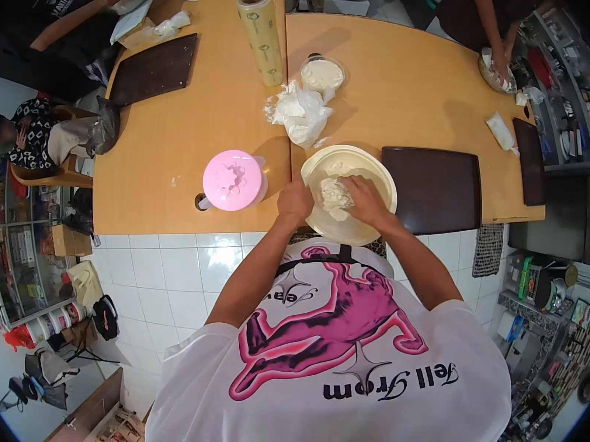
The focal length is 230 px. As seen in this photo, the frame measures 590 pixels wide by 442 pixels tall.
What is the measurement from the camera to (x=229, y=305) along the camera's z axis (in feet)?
1.11

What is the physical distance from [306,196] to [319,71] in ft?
1.21

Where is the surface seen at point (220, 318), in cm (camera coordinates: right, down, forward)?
(-11.7, 15.4, 31.9)

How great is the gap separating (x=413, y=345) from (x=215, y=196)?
41.2cm

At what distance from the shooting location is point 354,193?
0.47 meters

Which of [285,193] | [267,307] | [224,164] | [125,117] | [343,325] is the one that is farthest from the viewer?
[125,117]

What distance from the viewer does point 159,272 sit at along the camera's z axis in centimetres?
133.8

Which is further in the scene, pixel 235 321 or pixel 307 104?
pixel 307 104

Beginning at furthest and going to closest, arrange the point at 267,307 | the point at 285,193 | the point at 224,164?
1. the point at 285,193
2. the point at 224,164
3. the point at 267,307

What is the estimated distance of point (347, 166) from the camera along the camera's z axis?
0.56 metres

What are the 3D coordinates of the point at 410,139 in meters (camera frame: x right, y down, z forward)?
(0.329, -0.231, 0.555)

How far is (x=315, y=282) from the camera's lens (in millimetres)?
331

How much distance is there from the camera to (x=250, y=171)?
1.370 ft

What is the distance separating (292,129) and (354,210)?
23.0cm

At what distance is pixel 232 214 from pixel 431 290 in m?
0.48

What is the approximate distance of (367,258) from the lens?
44.9cm

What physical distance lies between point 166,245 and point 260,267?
123.3 centimetres

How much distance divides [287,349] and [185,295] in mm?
1402

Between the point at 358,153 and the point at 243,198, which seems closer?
the point at 243,198

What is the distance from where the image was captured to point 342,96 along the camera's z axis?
55.6cm

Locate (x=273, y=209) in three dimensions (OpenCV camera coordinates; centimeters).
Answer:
(-5.4, -2.9, 57.0)

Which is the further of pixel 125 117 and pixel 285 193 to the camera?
pixel 125 117

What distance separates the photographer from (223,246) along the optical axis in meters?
1.35
